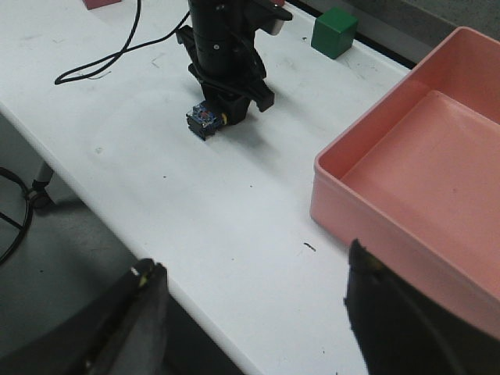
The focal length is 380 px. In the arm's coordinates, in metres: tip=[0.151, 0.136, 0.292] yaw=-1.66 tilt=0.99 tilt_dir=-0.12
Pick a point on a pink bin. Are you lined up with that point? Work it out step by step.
Pink bin: pixel (407, 183)
Where the gripper would land, going straight down: below the image
Offset right in the image ≈ 0.201 m
Offset up in the image ≈ 0.231 m
Image right, in the arm's axes = (cos(yaw), sin(yaw)) = (cos(-1.66), sin(-1.66)) = (-0.089, -0.996)
Image up, in the arm's axes = (-sin(yaw), cos(yaw)) = (0.996, -0.089)
Move = offset right · image right + offset up · image up = 0.201 · (-0.089, -0.996) + 0.231 · (0.996, -0.089) = (0.212, -0.221) m
New position = tip + move = (0.151, 0.136) + (0.212, -0.221) = (0.363, -0.085) m
Distance to move = √(0.212² + (-0.221)²) = 0.306 m
Lined up (within 0.02 m)? 0.306 ≥ 0.02, so no
